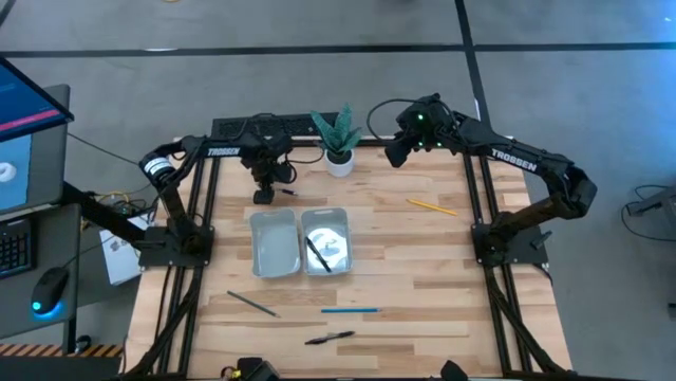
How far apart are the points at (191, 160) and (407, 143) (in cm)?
52.1
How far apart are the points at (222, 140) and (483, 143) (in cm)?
59.5
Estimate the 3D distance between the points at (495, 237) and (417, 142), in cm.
34.4
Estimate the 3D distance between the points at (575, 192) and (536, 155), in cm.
10.6
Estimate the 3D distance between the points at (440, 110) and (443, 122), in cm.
2.8
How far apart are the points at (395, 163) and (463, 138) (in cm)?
18.8
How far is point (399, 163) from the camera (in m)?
0.86
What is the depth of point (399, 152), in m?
0.85
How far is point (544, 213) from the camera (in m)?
0.75
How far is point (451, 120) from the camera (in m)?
0.76
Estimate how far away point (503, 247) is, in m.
0.93
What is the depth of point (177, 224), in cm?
87.1
